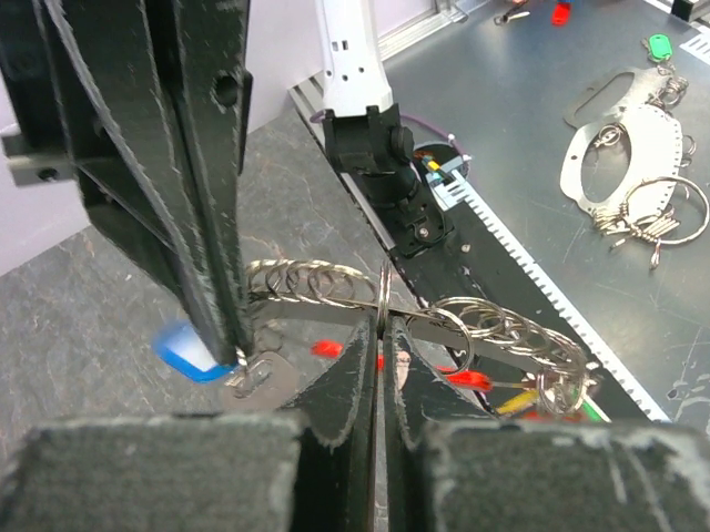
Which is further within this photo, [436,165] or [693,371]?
[436,165]

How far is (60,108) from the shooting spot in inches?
5.69

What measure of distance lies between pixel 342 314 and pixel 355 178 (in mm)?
521

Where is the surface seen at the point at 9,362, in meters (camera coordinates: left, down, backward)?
(0.471, 0.133, -0.683)

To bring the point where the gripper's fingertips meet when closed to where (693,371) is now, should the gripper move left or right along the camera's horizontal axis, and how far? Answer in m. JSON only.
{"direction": "right", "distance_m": 0.295}

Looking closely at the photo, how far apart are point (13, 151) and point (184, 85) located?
7.4 cm

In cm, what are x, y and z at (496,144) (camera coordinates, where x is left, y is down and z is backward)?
(-18.3, -15.7, -60.8)

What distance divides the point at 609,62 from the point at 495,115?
0.168 m

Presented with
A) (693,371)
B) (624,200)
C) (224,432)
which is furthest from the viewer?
(624,200)

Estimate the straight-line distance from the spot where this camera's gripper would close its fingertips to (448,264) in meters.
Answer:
0.405

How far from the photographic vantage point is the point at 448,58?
0.722m

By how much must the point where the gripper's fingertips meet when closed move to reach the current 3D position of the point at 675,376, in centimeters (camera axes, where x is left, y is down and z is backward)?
(-27.9, 8.0, -26.0)

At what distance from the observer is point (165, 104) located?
0.438 feet

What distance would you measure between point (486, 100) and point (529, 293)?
0.999ft

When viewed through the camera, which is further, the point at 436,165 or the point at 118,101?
the point at 436,165

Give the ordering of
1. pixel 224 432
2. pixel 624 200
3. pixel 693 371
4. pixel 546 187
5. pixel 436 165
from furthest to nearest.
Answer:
pixel 436 165 → pixel 546 187 → pixel 624 200 → pixel 693 371 → pixel 224 432

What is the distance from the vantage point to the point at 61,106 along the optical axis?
144 millimetres

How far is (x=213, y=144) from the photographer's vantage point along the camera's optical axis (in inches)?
5.50

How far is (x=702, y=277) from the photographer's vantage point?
0.443 m

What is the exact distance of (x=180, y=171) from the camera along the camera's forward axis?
136mm

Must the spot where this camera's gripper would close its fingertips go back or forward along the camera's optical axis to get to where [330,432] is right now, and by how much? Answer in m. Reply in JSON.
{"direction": "back", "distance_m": 0.079}

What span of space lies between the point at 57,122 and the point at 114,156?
2.5cm

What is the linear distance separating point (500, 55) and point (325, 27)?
1.147 feet

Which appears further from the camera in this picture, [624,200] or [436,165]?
[436,165]

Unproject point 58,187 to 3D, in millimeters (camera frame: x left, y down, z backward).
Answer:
(453, -120, -762)

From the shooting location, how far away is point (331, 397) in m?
0.087

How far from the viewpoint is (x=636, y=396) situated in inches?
16.22
